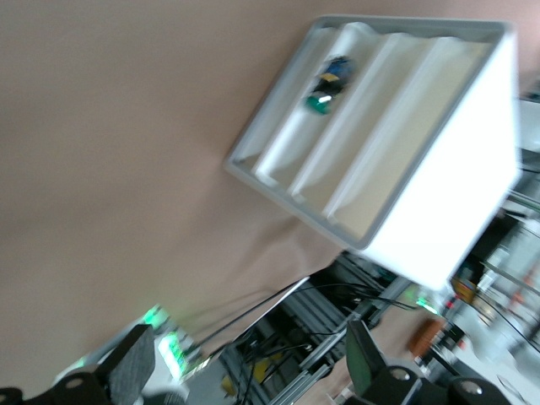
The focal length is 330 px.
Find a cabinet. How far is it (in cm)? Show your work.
Location: (439, 169)
Edges: (329, 234), (466, 21)
Size in pixels = sqrt((466 - 329)^2 + (234 - 21)^2) = 253 px
Real size: about 28.5 cm
Depth = focal length * real size / size in pixels = 330 * 28.5 / 253 = 37.2 cm
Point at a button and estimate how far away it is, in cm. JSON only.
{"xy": [319, 101], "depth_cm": 44.7}
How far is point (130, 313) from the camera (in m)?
0.563
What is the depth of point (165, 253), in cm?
55.0
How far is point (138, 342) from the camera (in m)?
0.134
